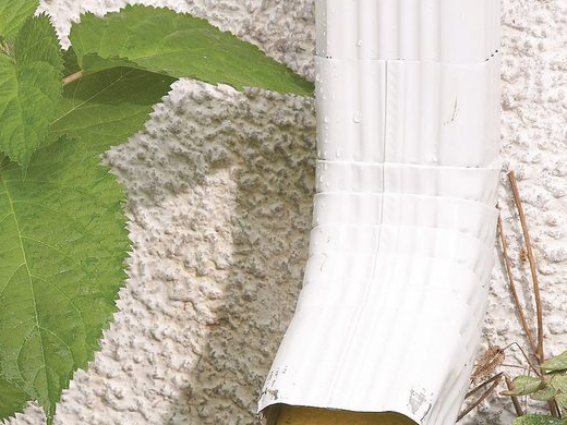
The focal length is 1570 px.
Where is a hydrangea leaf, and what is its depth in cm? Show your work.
Position in the image: (32, 265)
Opposite edges: (38, 152), (49, 420)
Size in pixels = √((49 − 38)² + (420 − 152)²) = 268 px
Real size ≈ 12.3 cm
Distance from the camera = focal length × real size ÷ size in pixels = 1570 × 12.3 ÷ 268 = 72.1 cm
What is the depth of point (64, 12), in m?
0.865
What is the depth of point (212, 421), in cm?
90.2
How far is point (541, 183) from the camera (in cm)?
82.6
